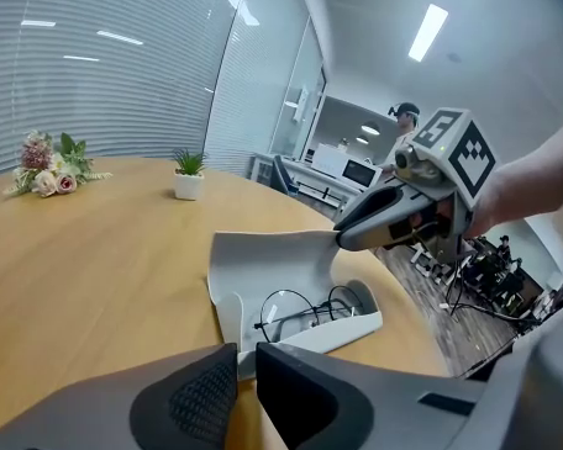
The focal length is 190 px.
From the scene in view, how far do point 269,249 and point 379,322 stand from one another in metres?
0.143

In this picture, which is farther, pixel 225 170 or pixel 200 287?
pixel 225 170

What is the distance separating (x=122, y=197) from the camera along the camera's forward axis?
0.837 feet

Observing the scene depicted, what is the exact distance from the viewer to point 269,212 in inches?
15.41

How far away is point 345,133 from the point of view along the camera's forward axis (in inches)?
155.48

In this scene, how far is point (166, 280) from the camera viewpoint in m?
0.150

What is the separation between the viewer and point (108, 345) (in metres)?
0.076

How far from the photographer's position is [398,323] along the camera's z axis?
21.2 cm

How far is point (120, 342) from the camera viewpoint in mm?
84

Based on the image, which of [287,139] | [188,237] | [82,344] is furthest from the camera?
[287,139]

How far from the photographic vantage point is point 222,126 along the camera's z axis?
110.4 cm

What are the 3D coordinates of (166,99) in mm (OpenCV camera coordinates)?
(-469, -577, 656)

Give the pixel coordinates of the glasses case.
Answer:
(273,266)

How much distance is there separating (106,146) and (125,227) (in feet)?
1.977

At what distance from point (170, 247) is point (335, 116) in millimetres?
4530

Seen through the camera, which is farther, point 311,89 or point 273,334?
point 311,89

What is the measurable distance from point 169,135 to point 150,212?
734mm

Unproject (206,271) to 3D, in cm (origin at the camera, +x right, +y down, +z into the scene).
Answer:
(-7.8, 4.9, 18.0)
